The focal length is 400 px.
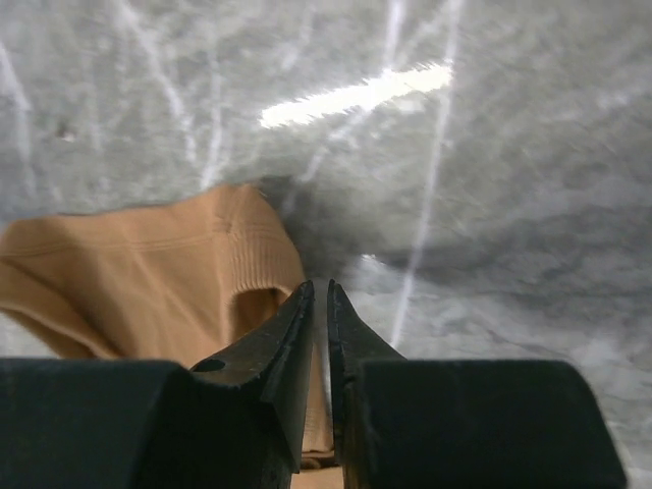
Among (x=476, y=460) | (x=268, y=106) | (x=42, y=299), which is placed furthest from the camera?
(x=42, y=299)

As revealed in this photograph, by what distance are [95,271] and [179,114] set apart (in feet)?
0.458

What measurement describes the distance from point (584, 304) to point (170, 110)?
18.8 cm

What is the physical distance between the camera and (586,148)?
11.8cm

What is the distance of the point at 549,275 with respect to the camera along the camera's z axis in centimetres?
13.5

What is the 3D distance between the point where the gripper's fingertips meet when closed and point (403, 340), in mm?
48

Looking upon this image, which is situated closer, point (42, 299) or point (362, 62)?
point (362, 62)

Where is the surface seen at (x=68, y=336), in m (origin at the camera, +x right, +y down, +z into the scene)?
(-0.182, 0.065, 0.272)

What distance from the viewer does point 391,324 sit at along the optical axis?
0.172 m

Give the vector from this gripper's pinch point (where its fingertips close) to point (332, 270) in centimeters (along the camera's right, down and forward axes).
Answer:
(0.5, -0.6, 2.7)

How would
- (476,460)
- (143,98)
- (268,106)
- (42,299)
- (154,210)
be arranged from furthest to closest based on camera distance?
1. (42,299)
2. (154,210)
3. (143,98)
4. (268,106)
5. (476,460)

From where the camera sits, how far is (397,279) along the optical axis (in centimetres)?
16.3

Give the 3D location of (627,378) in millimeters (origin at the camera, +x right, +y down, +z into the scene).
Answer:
(99, 46, 134)

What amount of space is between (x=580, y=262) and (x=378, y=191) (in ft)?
0.237

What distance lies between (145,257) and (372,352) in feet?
0.609

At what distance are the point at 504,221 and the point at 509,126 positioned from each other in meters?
0.031

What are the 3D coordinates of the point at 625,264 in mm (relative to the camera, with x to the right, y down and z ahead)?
(91, 7, 124)

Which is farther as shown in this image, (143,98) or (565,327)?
(143,98)

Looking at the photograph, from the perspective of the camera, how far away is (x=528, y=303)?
14.2 cm

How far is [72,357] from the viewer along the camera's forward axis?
0.274 meters

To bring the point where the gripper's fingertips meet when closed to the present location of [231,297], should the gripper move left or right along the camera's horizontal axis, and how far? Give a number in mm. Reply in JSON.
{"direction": "left", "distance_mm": 40}

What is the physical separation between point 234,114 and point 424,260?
0.328ft

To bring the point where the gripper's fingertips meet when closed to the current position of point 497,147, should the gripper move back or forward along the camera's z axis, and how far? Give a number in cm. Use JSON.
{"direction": "back", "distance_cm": 2.1}

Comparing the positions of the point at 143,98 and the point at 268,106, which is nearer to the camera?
the point at 268,106

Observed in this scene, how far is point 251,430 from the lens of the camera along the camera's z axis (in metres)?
0.067

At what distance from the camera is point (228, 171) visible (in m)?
0.184

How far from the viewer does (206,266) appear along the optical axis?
0.692 feet
